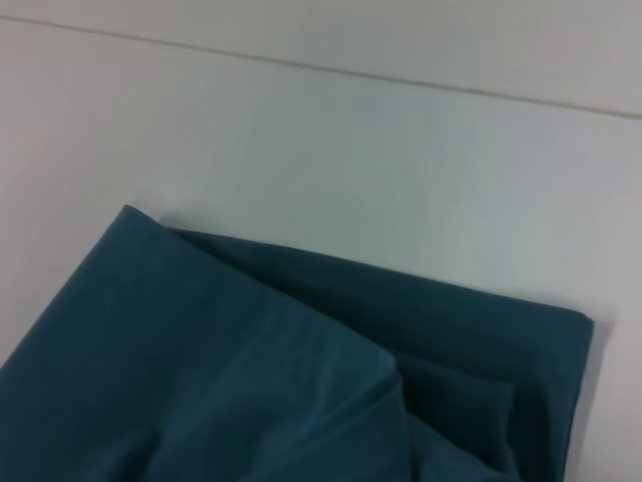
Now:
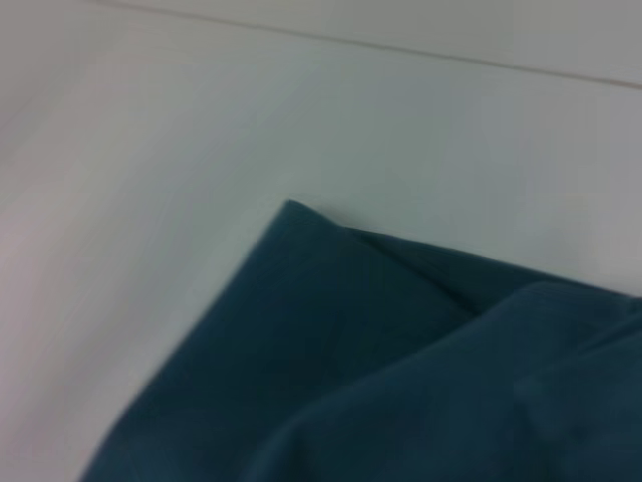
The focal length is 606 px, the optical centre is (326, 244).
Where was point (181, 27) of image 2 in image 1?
[49, 40]
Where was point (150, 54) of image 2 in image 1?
[20, 69]
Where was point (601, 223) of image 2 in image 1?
[417, 213]
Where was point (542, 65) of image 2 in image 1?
[375, 69]
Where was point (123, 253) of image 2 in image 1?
out of view
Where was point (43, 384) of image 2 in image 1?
out of view
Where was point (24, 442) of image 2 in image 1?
out of view
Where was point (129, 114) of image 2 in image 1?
out of view
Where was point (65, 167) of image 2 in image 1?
out of view
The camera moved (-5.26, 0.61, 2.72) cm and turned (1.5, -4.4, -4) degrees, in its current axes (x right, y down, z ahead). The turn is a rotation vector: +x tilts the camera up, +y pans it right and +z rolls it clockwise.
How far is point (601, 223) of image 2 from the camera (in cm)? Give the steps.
Same point in image 1: (417, 213)
Lens distortion: small
Corrected for the turn = (417, 213) rotated by (-1.5, 4.4, 4) degrees = (467, 237)
Disparity in x = 467 - 601 = -134 px
Pixels from centre = 467 - 326 = 141 px
Depth = (focal length × move right - pixels from centre × move ahead) / disparity = (606 × (-5.26) - 141 × 2.72) / (-134) = (-3187.56 - 383.52) / (-134) = -3571.08 / (-134) = 26.6 cm
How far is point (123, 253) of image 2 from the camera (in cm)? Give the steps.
Same point in image 1: out of view, so can't triangulate
Depth ≈ 34.3 cm
